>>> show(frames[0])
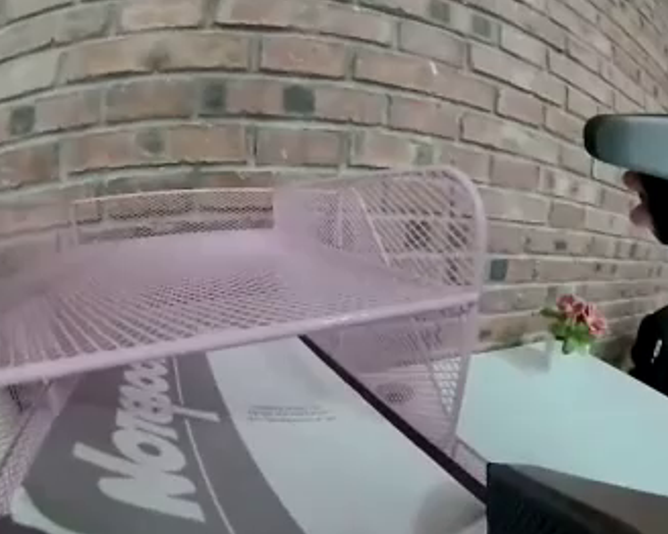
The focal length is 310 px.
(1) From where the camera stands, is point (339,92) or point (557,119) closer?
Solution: point (339,92)
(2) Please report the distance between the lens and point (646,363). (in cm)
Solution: ~50.7 cm
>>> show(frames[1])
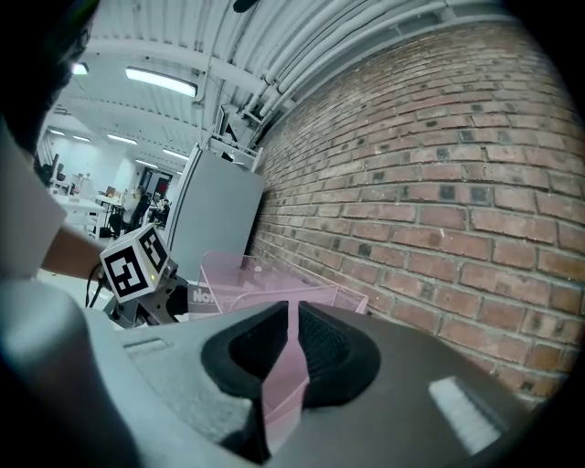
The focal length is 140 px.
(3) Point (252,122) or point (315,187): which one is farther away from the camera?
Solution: point (252,122)
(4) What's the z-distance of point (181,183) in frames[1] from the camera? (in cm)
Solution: ~68.2 cm
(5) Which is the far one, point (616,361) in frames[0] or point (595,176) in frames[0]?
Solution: point (616,361) in frames[0]
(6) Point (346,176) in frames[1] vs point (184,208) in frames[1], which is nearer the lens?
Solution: point (346,176) in frames[1]
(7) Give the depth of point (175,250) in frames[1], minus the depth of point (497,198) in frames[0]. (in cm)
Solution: 22.2 cm
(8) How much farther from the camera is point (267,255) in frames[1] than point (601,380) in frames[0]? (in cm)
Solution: 41.0 cm
